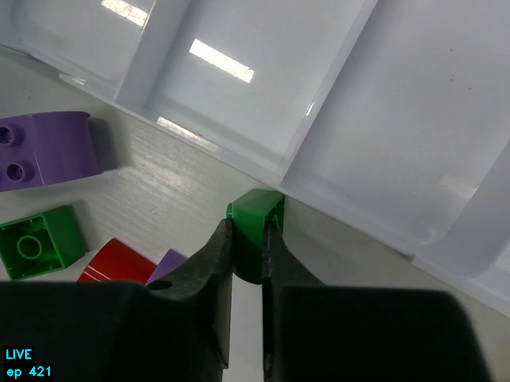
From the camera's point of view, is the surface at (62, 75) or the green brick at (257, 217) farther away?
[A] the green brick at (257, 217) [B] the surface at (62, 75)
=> B
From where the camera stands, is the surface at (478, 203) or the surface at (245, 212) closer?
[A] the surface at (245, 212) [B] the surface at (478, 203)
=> A
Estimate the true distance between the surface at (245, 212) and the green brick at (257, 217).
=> 0.6 centimeters
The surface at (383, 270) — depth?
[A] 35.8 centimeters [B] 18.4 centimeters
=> B
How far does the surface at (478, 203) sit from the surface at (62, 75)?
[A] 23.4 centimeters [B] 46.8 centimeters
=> A
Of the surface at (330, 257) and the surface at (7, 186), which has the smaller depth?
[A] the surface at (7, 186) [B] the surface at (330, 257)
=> A
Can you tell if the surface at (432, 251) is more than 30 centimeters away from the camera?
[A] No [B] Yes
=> A
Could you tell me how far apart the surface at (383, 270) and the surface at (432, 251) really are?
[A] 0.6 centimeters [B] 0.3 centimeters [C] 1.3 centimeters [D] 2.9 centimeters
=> D
